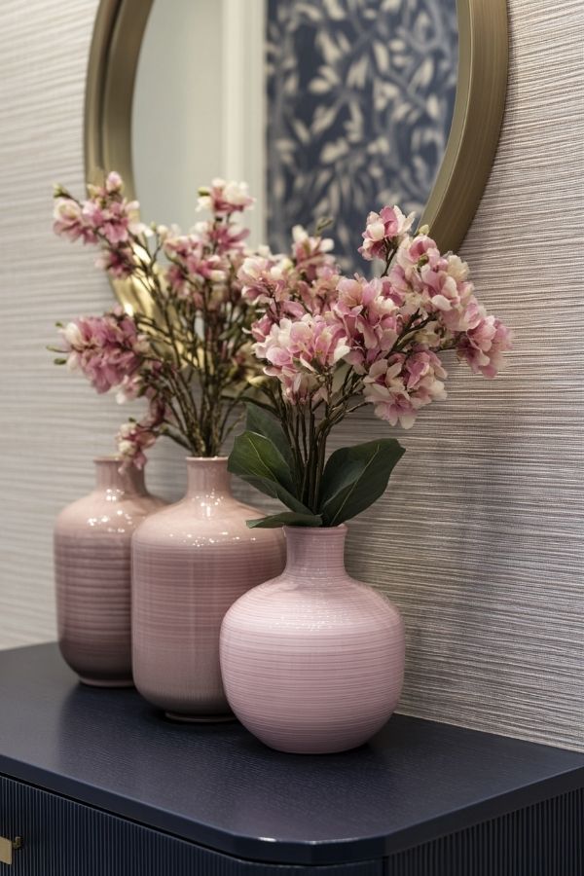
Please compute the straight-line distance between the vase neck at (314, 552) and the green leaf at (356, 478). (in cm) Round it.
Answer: Just about 8cm.
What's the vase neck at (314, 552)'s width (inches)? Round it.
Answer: roughly 2in
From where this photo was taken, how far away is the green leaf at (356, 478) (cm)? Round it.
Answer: The camera is 167cm from the green leaf at (356, 478).
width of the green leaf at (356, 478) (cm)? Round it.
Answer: 6cm or so.
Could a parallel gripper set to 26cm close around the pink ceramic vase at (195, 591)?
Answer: yes
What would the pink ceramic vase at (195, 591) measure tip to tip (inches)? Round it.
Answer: Approximately 11in.
